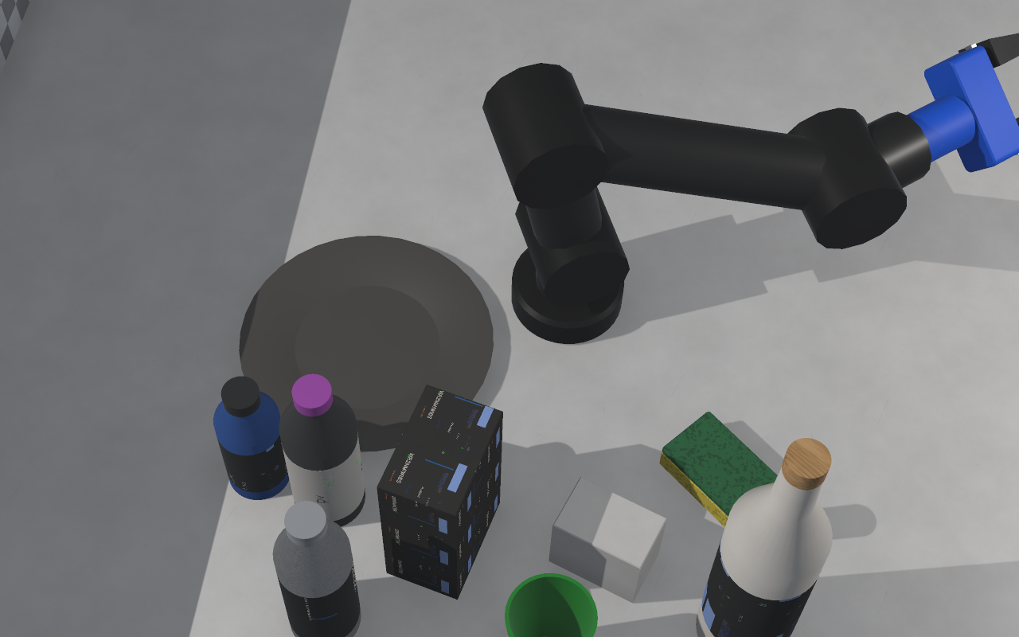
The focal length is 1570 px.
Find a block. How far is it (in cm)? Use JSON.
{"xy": [606, 539], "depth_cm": 125.2}
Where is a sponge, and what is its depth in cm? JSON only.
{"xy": [714, 465], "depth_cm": 133.7}
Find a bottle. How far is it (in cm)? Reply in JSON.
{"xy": [251, 439], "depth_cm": 125.9}
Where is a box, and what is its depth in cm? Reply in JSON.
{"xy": [441, 490], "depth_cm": 117.2}
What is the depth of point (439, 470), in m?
1.181
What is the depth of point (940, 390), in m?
1.414
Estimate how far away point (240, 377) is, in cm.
124.7
